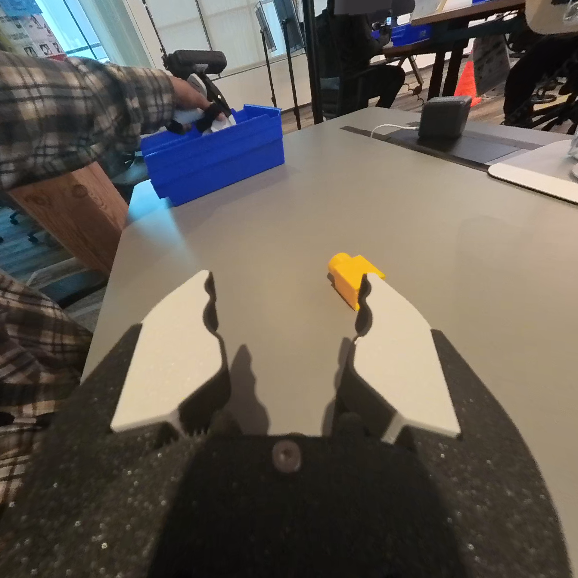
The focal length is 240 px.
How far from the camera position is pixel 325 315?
24.0 cm

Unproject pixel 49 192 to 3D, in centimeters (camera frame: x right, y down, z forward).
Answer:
(-62.5, -25.2, 63.2)

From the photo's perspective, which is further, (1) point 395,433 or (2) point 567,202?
(2) point 567,202

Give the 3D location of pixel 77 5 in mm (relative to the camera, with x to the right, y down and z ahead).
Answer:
(-2578, -3454, 2952)

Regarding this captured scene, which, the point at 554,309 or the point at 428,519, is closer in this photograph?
the point at 428,519

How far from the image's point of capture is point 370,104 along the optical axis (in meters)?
3.488

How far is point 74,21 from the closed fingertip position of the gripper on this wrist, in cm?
504.0

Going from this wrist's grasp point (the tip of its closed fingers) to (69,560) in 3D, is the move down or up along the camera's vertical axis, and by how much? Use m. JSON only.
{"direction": "down", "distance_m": 0.051}

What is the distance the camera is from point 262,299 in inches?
10.68

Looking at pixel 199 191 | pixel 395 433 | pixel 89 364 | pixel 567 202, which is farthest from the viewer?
pixel 199 191

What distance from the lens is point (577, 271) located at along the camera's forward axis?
0.218 meters

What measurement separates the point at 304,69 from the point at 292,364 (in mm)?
5554

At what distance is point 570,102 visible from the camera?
5.966ft

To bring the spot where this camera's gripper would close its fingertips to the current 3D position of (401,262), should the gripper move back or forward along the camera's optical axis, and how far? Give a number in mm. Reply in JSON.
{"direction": "forward", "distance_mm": 127}

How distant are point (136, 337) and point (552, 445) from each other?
0.227 metres

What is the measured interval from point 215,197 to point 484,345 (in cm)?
49.5

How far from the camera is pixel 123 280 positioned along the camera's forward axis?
13.91 inches

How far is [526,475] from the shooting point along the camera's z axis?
5.1cm

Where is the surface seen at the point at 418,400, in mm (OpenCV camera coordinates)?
(34, 30, 64)

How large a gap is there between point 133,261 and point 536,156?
63.6cm

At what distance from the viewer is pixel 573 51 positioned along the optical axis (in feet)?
5.035

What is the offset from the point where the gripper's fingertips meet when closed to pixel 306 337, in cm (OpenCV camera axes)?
(1.7, 5.4, 8.3)

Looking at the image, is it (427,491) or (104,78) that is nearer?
(427,491)

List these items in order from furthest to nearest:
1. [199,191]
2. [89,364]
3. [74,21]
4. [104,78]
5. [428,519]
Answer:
[74,21] > [199,191] > [104,78] > [89,364] > [428,519]

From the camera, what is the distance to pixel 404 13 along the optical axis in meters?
3.375

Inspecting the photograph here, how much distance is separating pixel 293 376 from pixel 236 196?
0.398 m

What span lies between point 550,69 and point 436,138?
7.230 ft
